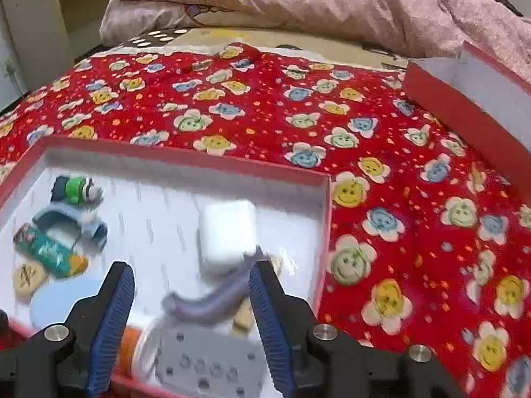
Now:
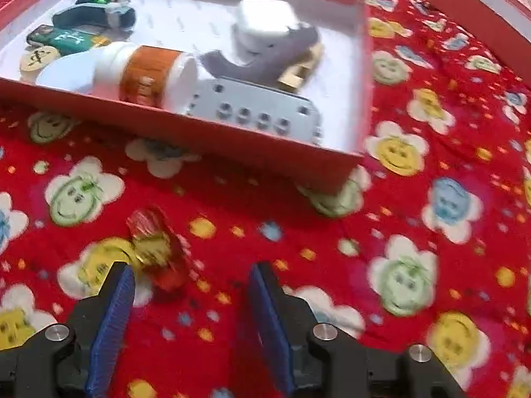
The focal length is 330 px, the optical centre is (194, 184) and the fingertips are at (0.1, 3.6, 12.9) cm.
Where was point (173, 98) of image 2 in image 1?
[139, 364]
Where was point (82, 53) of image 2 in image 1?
[62, 283]
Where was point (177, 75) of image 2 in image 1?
[142, 346]
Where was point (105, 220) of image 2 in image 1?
out of view
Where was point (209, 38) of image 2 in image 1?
[176, 253]
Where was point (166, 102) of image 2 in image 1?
[134, 370]
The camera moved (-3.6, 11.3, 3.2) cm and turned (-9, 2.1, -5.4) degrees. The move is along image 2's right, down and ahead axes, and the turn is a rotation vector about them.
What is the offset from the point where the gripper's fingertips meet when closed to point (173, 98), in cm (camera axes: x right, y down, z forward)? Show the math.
In image 1: (139, 364)
Lens distortion: too large to triangulate
Depth ≈ 14.4 cm
Right of the camera = (x − centre x) × depth / focal length = (173 − 194) × 14.4 / 330 = -0.9 cm
Down from the camera = (y − centre y) × depth / focal length = (98 − 184) × 14.4 / 330 = -3.8 cm
Offset = (right, down, depth) − fingertips = (-0.9, -3.8, 14.4) − (0.1, 3.6, 12.9) = (-1.0, -7.4, 1.5) cm
Between the fingers? no
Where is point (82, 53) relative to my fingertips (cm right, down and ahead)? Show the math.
In image 1: (62, 283)
Lens distortion: too large to triangulate
Depth ≈ 19.4 cm
Right of the camera ≈ -7.3 cm
Down from the camera ≈ -8.5 cm
Offset = (right, down, depth) − fingertips = (-7.3, -8.5, 19.4) − (0.1, 3.6, 12.9) = (-7.4, -12.1, 6.5) cm
Between the fingers? no
